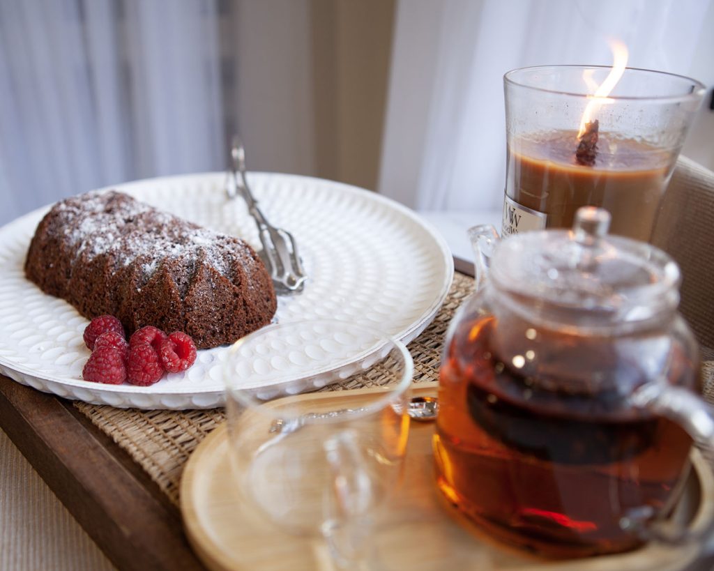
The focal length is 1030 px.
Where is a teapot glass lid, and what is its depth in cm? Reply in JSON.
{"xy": [588, 272], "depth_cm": 40.1}
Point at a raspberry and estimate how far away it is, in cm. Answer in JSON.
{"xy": [105, 367], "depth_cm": 51.7}
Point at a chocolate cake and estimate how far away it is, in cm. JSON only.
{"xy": [149, 268], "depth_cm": 57.7}
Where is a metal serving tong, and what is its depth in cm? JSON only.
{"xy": [267, 233], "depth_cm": 69.3}
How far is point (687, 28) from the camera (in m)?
0.70
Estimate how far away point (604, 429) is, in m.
0.40
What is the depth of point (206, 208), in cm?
74.7
